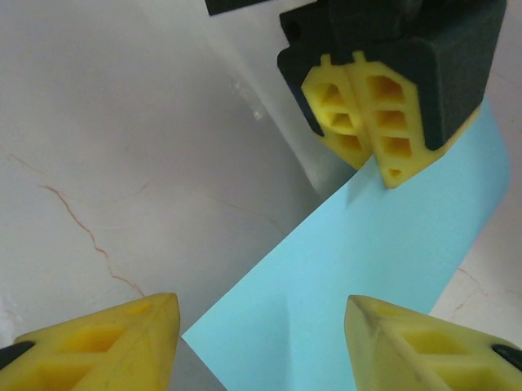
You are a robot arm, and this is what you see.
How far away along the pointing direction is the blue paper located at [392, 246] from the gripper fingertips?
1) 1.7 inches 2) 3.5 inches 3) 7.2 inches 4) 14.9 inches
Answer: 1
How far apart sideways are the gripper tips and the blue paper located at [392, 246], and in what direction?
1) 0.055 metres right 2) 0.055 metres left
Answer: 1
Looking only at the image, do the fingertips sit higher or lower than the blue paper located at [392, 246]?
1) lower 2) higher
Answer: 1
